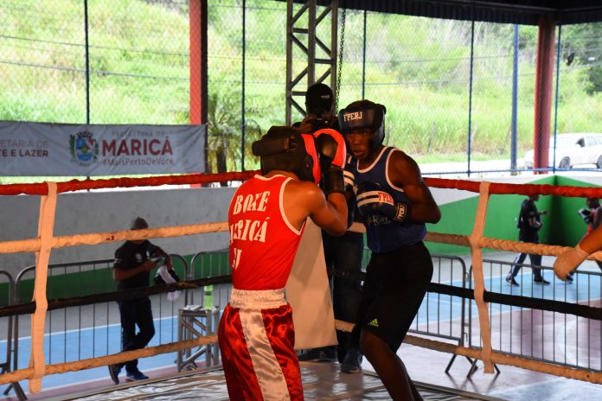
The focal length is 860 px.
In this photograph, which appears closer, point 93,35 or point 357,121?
point 357,121

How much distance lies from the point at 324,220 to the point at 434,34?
20.1 m

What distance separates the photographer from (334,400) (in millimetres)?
4449

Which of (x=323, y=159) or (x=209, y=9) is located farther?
(x=209, y=9)

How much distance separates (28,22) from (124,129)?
6.02 meters

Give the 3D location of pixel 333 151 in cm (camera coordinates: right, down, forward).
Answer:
(13, -20, 353)

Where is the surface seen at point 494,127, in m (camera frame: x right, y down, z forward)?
(4.93, -1.86, 21.89)

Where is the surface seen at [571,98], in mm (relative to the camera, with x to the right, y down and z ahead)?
(7165, -2717, 22766)

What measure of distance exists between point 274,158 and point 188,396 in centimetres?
181

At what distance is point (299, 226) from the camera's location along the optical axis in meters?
3.23

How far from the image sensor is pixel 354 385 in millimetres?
4727

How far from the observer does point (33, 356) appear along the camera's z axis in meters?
3.86

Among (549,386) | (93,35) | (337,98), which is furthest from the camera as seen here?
(93,35)

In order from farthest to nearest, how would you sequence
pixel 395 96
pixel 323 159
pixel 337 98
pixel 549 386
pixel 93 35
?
1. pixel 395 96
2. pixel 93 35
3. pixel 337 98
4. pixel 549 386
5. pixel 323 159

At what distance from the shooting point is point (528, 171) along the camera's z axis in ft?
59.3

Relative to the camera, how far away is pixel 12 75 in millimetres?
15359

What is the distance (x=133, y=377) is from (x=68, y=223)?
13.4 feet

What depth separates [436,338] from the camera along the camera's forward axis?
913 cm

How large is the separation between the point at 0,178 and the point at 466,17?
894 centimetres

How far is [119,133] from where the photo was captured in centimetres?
1124

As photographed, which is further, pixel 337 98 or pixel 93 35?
pixel 93 35

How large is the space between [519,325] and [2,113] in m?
9.12

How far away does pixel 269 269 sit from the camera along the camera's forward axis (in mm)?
3215
